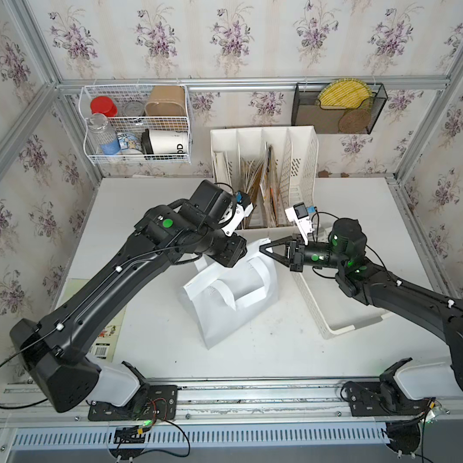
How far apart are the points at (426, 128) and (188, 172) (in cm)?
86.7
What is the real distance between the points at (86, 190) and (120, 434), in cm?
80.2
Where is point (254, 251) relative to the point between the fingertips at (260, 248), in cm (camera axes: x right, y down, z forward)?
-1.4, 0.6, -0.6
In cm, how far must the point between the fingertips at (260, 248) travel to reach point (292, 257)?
7.9
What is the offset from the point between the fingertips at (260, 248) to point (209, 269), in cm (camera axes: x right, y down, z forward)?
-11.3, 3.7, -5.4
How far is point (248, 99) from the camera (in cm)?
104.2
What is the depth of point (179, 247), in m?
0.470
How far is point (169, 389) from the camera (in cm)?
76.0
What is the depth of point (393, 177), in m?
1.263
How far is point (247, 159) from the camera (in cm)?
107.6
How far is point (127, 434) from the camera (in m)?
0.717
